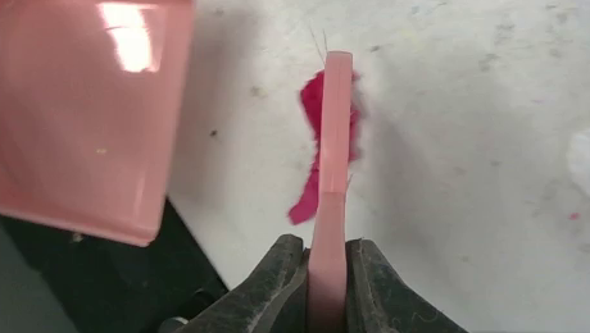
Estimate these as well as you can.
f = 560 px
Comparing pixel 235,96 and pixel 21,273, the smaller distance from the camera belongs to pixel 235,96.
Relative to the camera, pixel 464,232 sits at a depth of 32.8 cm.
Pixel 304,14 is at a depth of 34.2 cm.
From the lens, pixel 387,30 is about 32.6 cm away.
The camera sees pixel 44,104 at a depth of 33.5 cm.
